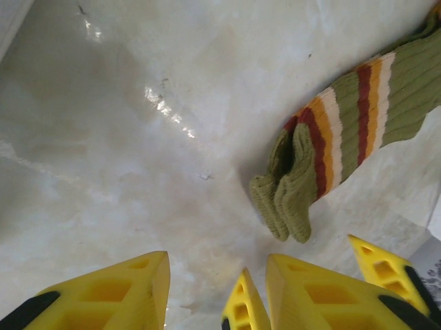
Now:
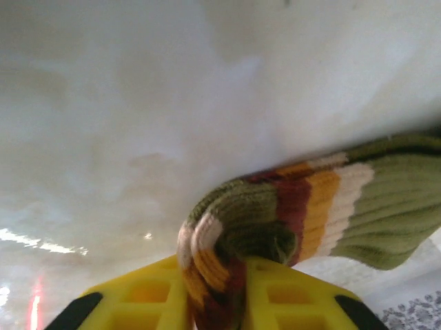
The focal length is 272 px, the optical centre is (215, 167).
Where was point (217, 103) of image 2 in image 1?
[150, 141]
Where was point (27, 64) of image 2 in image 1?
[73, 144]
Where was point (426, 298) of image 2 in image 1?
[429, 273]
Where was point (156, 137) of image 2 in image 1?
[128, 163]
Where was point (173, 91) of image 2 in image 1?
[129, 140]
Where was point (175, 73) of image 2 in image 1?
[128, 133]
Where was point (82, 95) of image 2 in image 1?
[93, 151]
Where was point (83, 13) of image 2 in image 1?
[91, 121]
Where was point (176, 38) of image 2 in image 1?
[124, 120]
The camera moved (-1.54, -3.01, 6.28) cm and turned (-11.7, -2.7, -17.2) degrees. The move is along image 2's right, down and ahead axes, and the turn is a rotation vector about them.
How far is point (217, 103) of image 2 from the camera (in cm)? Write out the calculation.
Same point in image 1: (150, 141)
Lens distortion: small
Without the rotation = (150, 141) rotated by (11.7, 2.7, 17.2) degrees = (180, 67)
Shift in x = 180 - 217 = -37 px
Pixels from centre = 180 - 215 = -35 px
Depth = (focal length · move right - pixels from centre · move ahead) / shift = (272 · (-1.54) - (-35) · 6.28) / (-37) = (-418.88 - (-219.8)) / (-37) = -199.08 / (-37) = 5.4 cm
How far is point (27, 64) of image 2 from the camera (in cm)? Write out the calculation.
Same point in image 1: (73, 144)
Lens distortion: small
Without the rotation = (73, 144) rotated by (11.7, 2.7, 17.2) degrees = (103, 47)
Shift in x = 103 - 27 = 76 px
Pixels from centre = 103 - 215 = -112 px
Depth = (focal length · move right - pixels from centre · move ahead) / shift = (272 · (-1.54) - (-112) · 6.28) / 76 = (-418.88 - (-703.36)) / 76 = 284.48 / 76 = 3.7 cm
